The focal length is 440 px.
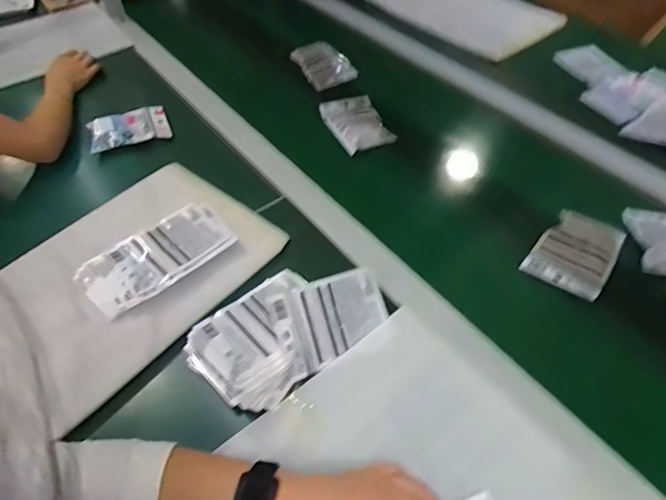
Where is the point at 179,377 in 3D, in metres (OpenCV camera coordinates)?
(-0.181, 0.150, 0.525)

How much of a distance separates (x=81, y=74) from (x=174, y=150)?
13.34 inches

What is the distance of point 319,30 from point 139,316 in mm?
1292

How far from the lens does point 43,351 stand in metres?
0.526

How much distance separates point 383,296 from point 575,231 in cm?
29.9

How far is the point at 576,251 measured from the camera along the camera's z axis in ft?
1.978

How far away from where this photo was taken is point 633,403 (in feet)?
2.302

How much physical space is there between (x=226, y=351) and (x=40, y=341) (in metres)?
0.233

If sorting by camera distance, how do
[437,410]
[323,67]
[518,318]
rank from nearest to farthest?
[437,410] → [518,318] → [323,67]

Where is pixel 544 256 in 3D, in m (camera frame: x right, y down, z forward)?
(0.289, 0.009, 0.609)

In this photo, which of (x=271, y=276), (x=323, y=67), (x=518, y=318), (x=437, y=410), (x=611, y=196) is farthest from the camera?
(x=323, y=67)

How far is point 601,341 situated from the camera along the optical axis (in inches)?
28.94

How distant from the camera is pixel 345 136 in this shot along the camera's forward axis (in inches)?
30.08

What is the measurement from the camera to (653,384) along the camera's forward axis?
694 mm

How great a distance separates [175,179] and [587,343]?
0.719m

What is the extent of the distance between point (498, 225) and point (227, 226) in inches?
17.69

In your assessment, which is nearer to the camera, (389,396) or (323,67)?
(389,396)

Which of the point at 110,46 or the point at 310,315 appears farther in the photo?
the point at 110,46

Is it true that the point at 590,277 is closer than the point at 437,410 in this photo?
No

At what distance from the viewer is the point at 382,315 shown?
0.536 m

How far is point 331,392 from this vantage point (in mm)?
496

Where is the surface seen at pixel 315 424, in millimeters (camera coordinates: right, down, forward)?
(-19, 188, 481)

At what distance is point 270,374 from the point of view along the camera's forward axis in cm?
47.8
